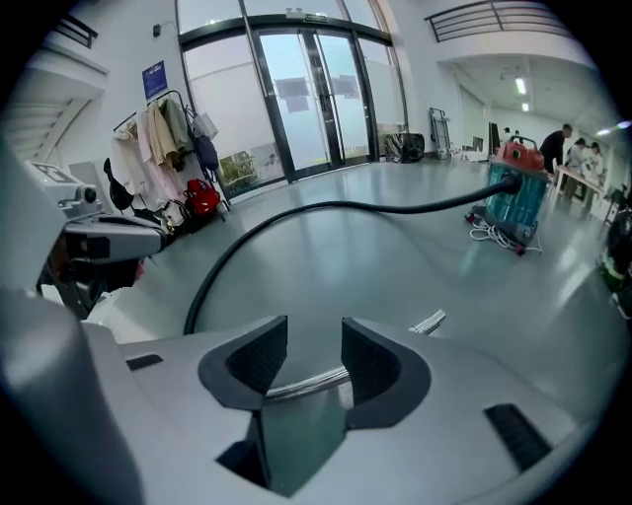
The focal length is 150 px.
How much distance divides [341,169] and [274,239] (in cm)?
206.6

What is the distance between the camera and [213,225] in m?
1.380

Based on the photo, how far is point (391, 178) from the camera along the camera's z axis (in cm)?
142.5

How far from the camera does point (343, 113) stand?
1892 millimetres

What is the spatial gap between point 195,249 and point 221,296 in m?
0.769

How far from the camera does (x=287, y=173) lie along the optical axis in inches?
82.35

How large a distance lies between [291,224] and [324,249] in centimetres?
36.5

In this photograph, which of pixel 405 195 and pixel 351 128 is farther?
pixel 351 128

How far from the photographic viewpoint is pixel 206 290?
57.9 centimetres

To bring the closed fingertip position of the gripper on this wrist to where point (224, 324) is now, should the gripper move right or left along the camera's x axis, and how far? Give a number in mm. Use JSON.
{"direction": "left", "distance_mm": 287}

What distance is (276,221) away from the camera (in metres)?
1.029

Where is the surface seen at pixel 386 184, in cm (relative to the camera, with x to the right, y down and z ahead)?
(70.1, -57.8, 125.4)

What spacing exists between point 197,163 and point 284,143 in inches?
47.94

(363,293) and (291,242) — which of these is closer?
(363,293)

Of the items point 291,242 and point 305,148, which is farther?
point 305,148

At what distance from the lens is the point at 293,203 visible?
4.224 ft

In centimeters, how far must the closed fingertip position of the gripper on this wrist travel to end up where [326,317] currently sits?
32.9

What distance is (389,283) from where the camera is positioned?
437 mm

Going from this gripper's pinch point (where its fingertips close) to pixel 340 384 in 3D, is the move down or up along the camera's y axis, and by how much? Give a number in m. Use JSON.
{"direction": "down", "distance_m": 0.248}

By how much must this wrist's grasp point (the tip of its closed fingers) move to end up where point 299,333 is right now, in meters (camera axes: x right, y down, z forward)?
(-0.026, 0.185, 0.266)

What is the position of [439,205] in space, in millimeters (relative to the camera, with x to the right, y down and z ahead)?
(542, -173, 505)

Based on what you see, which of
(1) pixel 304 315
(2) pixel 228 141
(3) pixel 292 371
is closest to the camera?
(3) pixel 292 371

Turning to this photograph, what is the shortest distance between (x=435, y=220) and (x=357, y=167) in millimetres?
1940

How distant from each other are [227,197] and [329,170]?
5.339 ft

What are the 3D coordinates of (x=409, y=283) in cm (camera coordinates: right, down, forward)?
(30.8, 11.7, 41.5)

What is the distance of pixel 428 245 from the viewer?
525 millimetres

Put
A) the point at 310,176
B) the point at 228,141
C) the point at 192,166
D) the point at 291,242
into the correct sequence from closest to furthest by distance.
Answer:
the point at 291,242 → the point at 192,166 → the point at 228,141 → the point at 310,176
